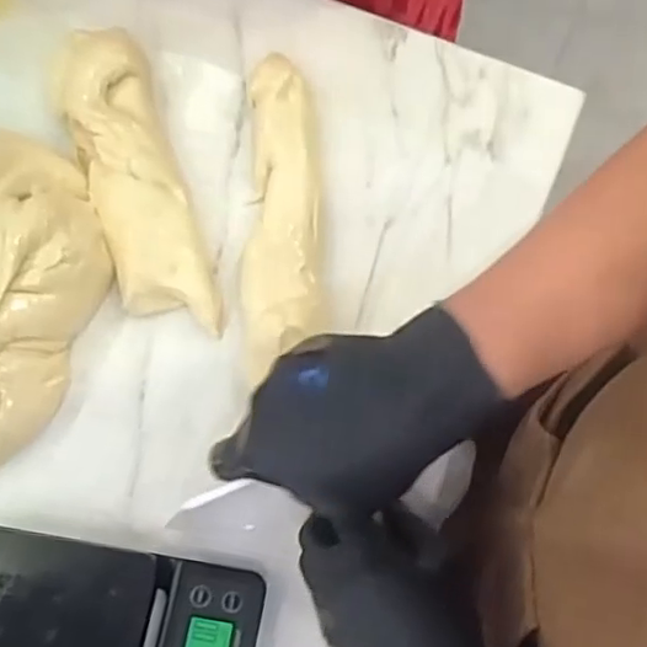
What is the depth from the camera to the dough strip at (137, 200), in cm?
52.9
